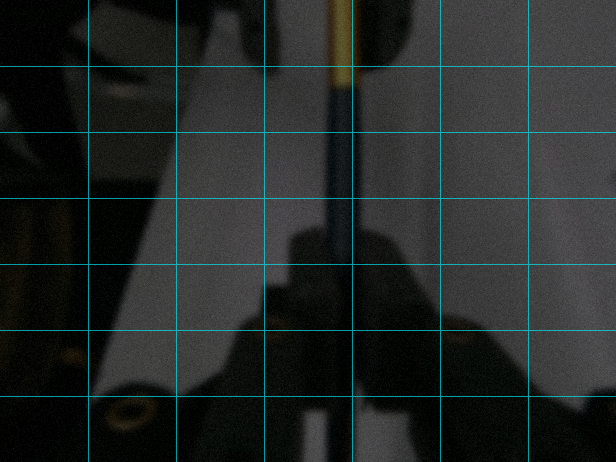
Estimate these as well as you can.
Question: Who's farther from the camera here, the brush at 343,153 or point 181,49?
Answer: Point 181,49

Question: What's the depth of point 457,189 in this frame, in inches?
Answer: Approximately 10.6 inches

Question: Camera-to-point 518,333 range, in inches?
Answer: Approximately 8.7 inches

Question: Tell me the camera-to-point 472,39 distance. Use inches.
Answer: Approximately 13.7 inches

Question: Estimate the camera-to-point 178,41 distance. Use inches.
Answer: Approximately 50.9 inches

